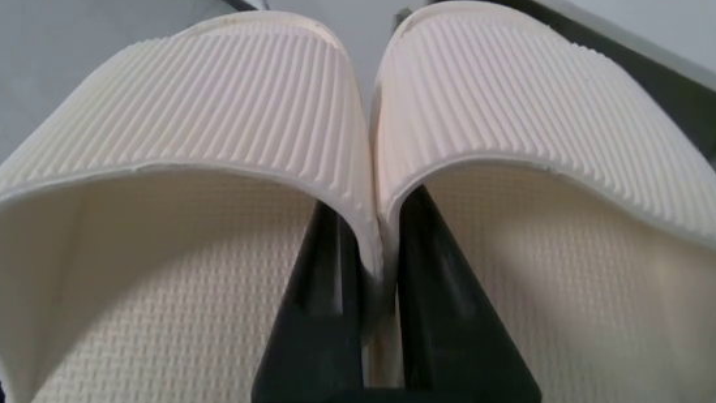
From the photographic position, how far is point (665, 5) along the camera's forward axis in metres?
0.295

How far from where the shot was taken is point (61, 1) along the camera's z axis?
156.4cm

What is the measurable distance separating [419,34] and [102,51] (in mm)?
1655

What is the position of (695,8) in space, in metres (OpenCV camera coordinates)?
(0.222, -0.127, 0.292)

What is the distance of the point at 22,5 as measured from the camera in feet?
5.209

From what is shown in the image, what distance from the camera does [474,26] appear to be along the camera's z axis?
151 millimetres

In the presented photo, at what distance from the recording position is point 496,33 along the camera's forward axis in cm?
14.3

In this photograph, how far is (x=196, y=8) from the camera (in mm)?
1472

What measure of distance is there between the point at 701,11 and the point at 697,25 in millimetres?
12

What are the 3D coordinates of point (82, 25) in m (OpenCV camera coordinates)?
(-0.992, -0.635, 1.513)

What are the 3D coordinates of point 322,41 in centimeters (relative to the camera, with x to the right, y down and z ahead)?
(-1.3, -5.8, 15.6)

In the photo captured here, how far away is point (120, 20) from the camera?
149.8cm

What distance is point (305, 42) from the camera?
14.9cm

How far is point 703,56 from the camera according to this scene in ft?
0.918
